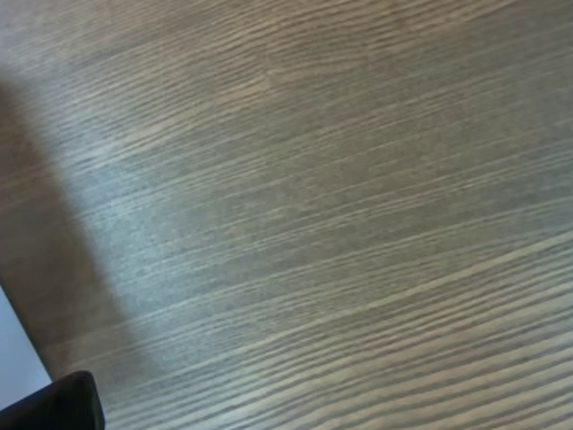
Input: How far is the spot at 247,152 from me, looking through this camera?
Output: Approx. 28.1 cm
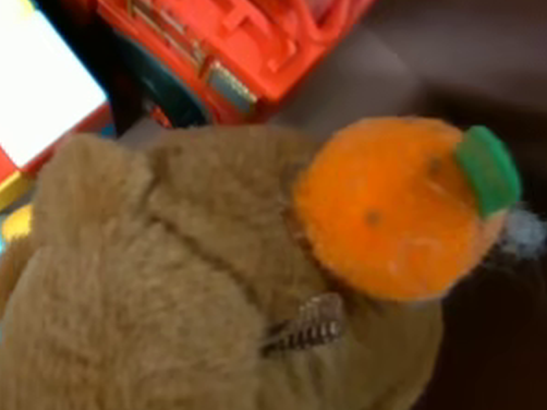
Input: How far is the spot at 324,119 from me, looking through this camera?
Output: Approx. 18.6 cm
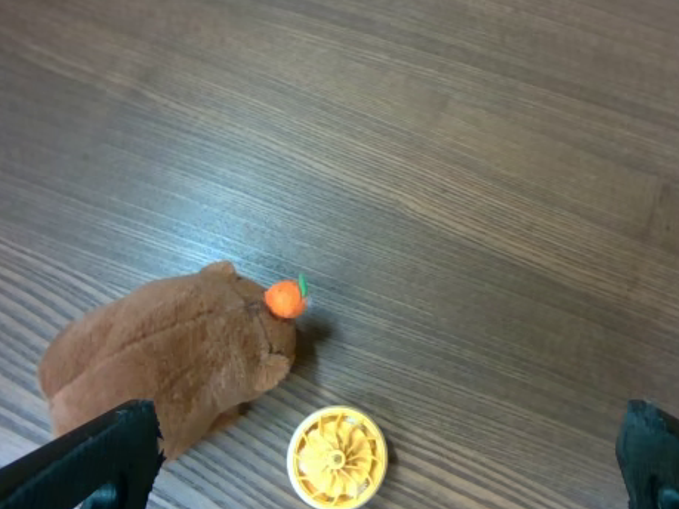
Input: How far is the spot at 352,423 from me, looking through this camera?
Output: Approx. 25.2 cm
